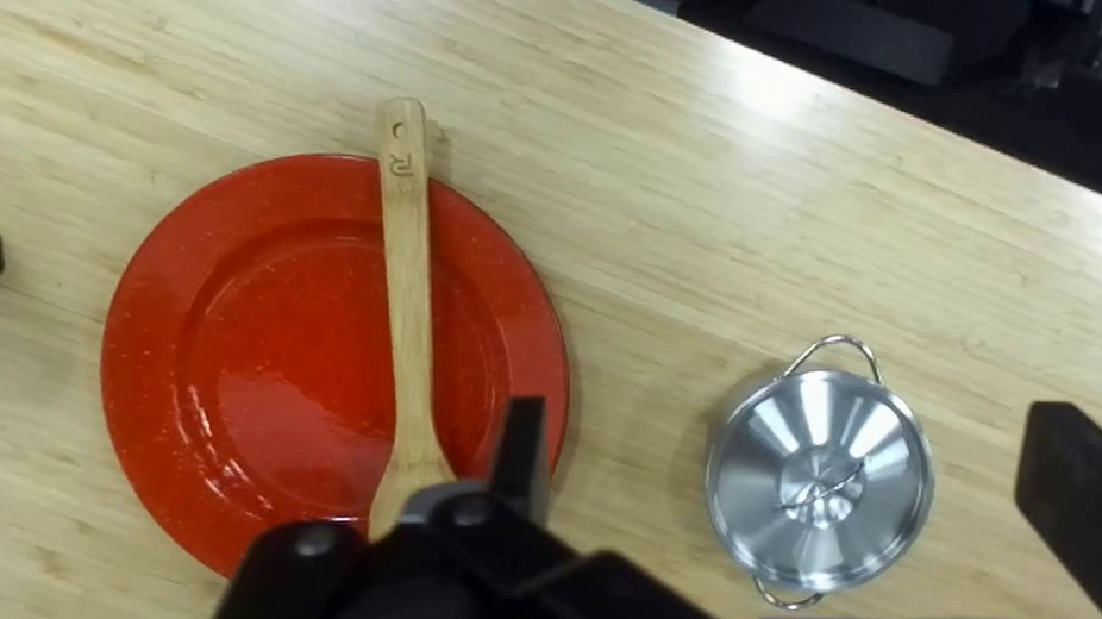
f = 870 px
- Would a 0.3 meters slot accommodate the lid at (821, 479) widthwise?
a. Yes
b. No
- a
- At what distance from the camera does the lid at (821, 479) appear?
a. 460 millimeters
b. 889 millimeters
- a
